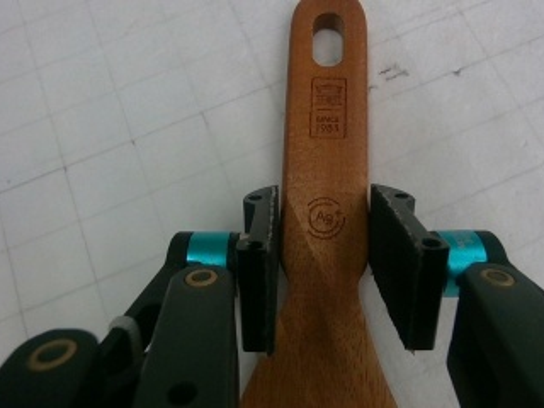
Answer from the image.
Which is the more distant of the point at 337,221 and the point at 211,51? the point at 211,51
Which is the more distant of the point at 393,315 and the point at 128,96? the point at 128,96
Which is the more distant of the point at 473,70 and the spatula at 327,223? the point at 473,70
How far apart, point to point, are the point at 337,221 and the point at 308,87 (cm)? about 3.7 cm
